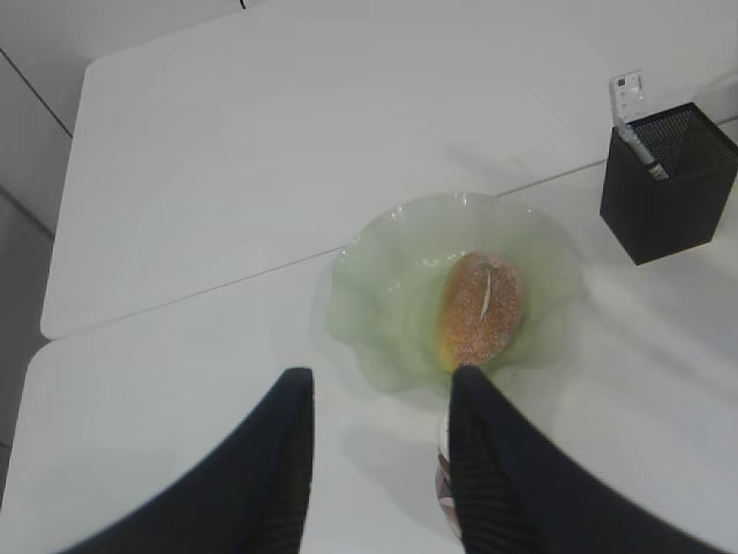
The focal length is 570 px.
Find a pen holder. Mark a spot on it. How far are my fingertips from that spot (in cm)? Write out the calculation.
Where the fingertips would meet: at (380, 408), depth: about 12.0 cm
Pen holder: at (657, 218), depth: about 47.0 cm
Ahead = object depth - fingertip depth = 47.0 - 12.0 = 35.0 cm
Right of the fingertips: about 23.4 cm
Down from the fingertips: about -6.5 cm
Distance = sqrt(ahead^2 + right^2 + down^2) = sqrt(35.0^2 + 23.4^2 + (-6.5)^2) = 42.6 cm
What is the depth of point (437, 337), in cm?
46.9
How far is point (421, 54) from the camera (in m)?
0.800
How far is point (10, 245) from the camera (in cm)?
117.6
